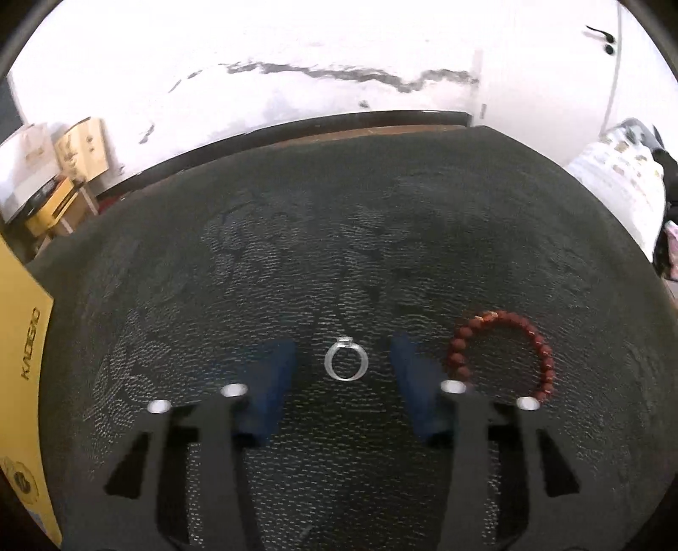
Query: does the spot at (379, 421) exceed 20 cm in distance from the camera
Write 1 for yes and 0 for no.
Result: 0
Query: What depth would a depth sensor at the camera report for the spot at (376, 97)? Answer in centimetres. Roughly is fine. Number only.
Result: 122
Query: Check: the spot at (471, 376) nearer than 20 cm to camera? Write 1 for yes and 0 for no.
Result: 1
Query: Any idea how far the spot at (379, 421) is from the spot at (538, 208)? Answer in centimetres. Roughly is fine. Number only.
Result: 23
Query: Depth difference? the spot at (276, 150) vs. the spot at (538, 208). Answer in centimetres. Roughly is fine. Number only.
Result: 7
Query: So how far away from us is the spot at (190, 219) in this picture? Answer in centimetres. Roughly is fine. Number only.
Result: 19
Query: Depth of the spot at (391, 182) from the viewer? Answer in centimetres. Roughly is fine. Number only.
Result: 21
